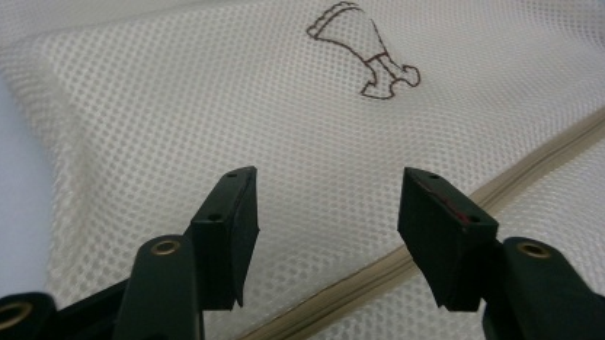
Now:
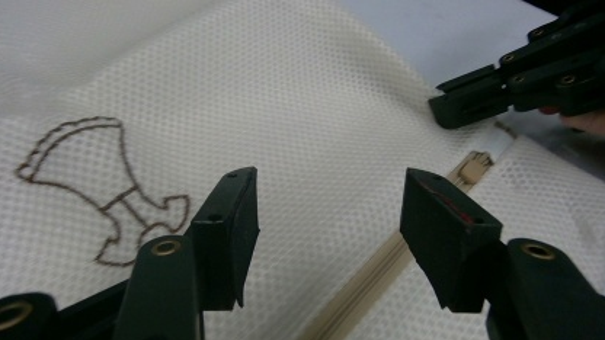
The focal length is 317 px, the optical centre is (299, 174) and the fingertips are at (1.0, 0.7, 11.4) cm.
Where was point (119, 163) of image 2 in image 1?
[373, 36]
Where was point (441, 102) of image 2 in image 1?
out of view
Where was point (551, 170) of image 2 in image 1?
out of view
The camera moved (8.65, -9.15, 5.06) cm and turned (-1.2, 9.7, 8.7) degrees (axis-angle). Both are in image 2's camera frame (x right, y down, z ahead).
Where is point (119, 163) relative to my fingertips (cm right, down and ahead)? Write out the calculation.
In image 1: (373, 36)
Lens distortion: small
With the camera's turn undone = (373, 36) rotated by (1.2, -9.7, -8.7) degrees = (297, 25)
Parallax in x = 297 - 119 = 178 px
Pixels from centre = 297 - 299 = -2 px
Depth = (focal length × move right - pixels from centre × move ahead) / parallax = (317 × 8.65 - (-2) × 5.06) / 178 = (2742.05 - (-10.12)) / 178 = 2752.17 / 178 = 15.5 cm
Right of the camera = (x - centre x) × depth / focal length = (119 - 299) × 15.5 / 317 = -8.8 cm
Down from the camera = (y - centre y) × depth / focal length = (163 - 174) × 15.5 / 317 = -0.5 cm
Offset = (right, down, depth) - fingertips = (-8.8, -0.5, 15.5) - (1.0, 0.7, 11.4) = (-9.8, -1.2, 4.1) cm
If I closed now, would that point be between the fingertips? no
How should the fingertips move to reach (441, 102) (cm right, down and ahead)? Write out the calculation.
In image 1: out of view, so can't triangulate
Depth ≈ 19.1 cm
Right of the camera = (x - centre x) × depth / focal length = (441 - 299) × 19.1 / 317 = 8.6 cm
Down from the camera = (y - centre y) × depth / focal length = (102 - 174) × 19.1 / 317 = -4.3 cm
Offset = (right, down, depth) - fingertips = (8.6, -4.3, 19.1) - (1.0, 0.7, 11.4) = (7.6, -5.0, 7.7) cm
If I closed now, would that point be between the fingertips? no
